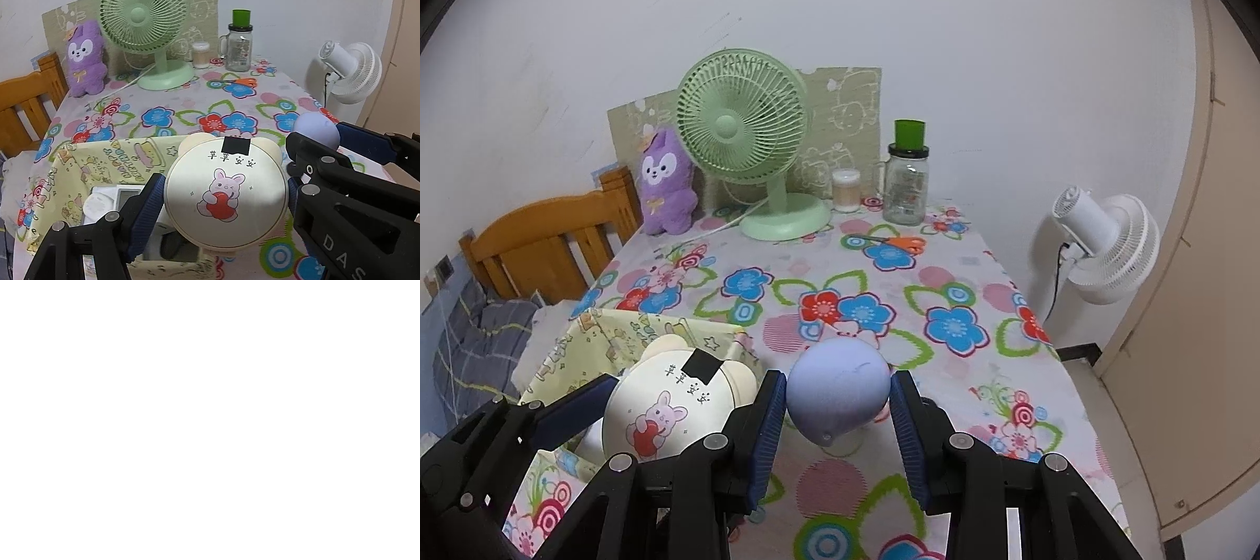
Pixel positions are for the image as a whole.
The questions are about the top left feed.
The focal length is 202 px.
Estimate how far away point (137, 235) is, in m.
0.070
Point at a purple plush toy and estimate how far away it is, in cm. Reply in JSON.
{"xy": [85, 59], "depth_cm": 45.1}
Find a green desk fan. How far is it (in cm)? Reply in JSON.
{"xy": [145, 26], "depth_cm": 37.1}
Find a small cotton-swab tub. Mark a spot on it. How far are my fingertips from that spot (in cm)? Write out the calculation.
Where the fingertips would meet: pixel (224, 176), depth ≈ 13.1 cm
Small cotton-swab tub: pixel (200, 54), depth ≈ 59.9 cm
Ahead = object depth - fingertip depth = 59.9 - 13.1 = 46.8 cm
Right of the fingertips ≈ -7.3 cm
Down from the fingertips ≈ -25.0 cm
Total distance = √(ahead² + right² + down²) = √(46.8² + (-7.3)² + (-25.0)²) = 53.6 cm
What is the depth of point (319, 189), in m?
0.065
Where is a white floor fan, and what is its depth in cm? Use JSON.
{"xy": [350, 72], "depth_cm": 68.9}
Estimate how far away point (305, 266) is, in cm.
19.1
